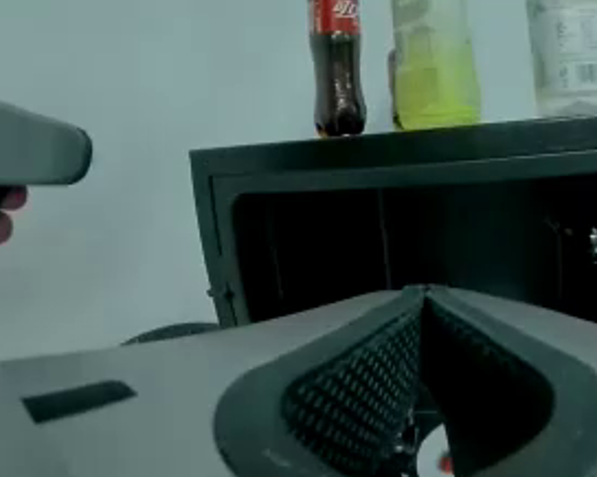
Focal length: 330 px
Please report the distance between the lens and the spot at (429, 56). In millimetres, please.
184 mm
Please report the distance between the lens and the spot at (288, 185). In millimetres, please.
227 mm
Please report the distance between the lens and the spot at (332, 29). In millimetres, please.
320 mm
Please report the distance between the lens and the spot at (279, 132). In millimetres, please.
669 mm
